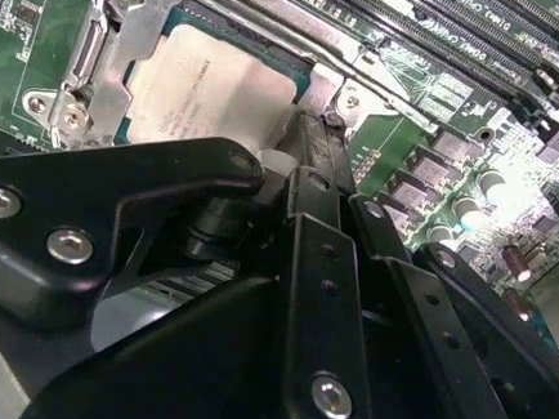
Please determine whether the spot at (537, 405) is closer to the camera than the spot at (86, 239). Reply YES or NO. NO
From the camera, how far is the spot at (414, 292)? About 9.4 cm from the camera.
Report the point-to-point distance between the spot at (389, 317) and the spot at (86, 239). About 5.5 cm apart.
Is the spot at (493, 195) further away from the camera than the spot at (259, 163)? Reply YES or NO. YES
